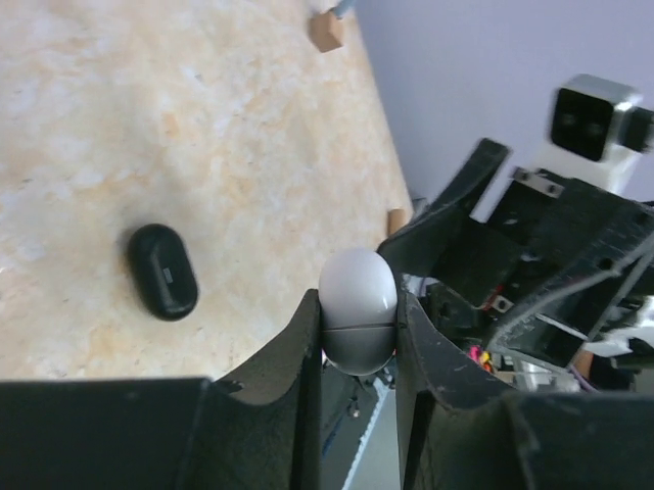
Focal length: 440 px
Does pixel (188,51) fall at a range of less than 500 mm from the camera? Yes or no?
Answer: Yes
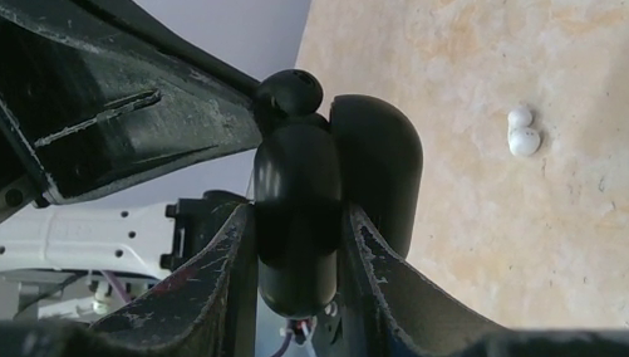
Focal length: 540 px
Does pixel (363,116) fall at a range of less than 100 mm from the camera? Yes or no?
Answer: No
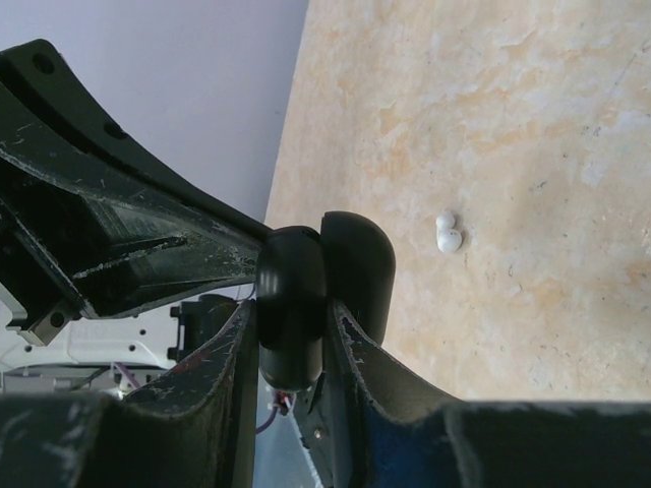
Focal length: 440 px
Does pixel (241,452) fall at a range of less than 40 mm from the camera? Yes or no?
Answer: No
